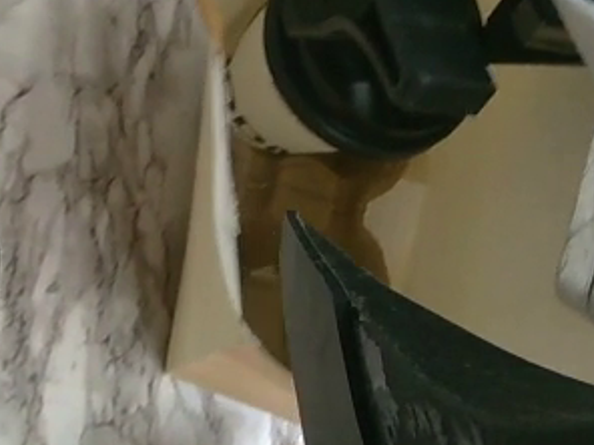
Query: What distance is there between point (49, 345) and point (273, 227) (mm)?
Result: approx. 123 millimetres
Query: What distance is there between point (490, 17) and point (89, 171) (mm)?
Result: approx. 233 millimetres
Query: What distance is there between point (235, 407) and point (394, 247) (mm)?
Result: approx. 132 millimetres
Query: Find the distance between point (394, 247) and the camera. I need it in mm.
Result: approx. 425 millimetres
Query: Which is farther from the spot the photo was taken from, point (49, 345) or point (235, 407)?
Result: point (235, 407)
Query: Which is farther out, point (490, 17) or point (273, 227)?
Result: point (273, 227)
